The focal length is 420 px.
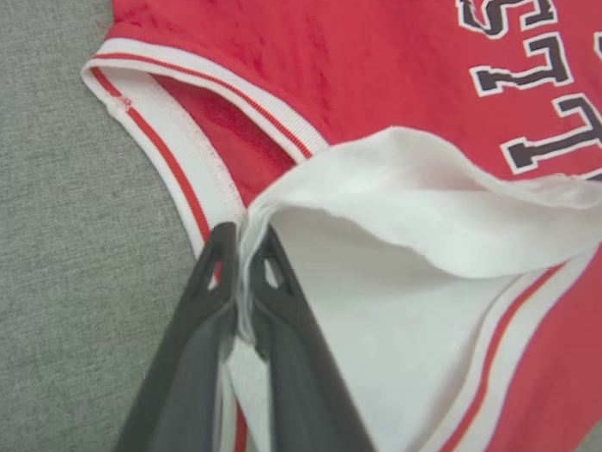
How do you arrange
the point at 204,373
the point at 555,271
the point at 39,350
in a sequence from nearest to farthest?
the point at 204,373 → the point at 39,350 → the point at 555,271

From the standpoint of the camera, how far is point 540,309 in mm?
164

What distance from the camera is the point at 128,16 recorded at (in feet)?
0.49

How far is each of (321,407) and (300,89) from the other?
5.06 inches

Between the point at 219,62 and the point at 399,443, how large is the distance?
144 mm

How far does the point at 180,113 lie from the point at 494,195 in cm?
11.3

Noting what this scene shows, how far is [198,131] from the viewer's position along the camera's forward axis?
15.2 centimetres

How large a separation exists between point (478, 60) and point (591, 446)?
6.03 inches

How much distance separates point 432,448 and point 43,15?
212mm

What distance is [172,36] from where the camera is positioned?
151 mm

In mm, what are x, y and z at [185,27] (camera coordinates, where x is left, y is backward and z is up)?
(45, -157, 78)

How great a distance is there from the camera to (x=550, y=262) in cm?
16.3

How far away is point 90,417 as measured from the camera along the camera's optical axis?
0.12 meters

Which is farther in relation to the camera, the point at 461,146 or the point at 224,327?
the point at 461,146

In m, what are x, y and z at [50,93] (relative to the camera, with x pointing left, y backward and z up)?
(0.094, -0.143, 0.051)

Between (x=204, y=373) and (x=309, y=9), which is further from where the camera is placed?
(x=309, y=9)

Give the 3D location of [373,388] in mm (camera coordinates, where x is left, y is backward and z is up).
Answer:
(-22, -140, -51)

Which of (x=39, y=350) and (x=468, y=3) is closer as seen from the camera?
(x=39, y=350)

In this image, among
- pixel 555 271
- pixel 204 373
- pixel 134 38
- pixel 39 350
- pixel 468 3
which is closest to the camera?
pixel 204 373

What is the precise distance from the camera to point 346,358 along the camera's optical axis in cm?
14.0

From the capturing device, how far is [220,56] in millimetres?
157

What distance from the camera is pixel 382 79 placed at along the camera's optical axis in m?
0.17
